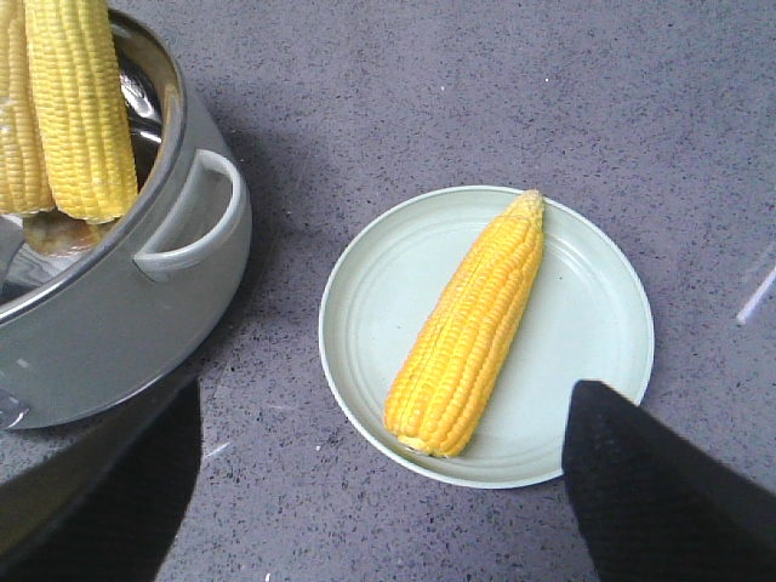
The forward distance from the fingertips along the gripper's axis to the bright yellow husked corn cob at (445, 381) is 18.0 cm.
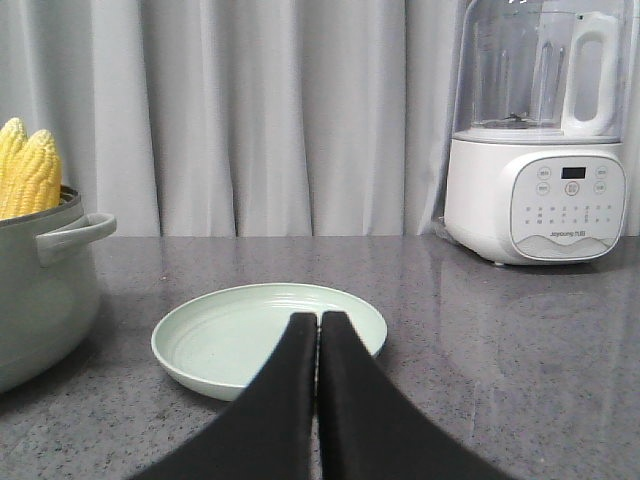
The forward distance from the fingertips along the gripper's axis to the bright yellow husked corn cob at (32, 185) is 30.9 cm.
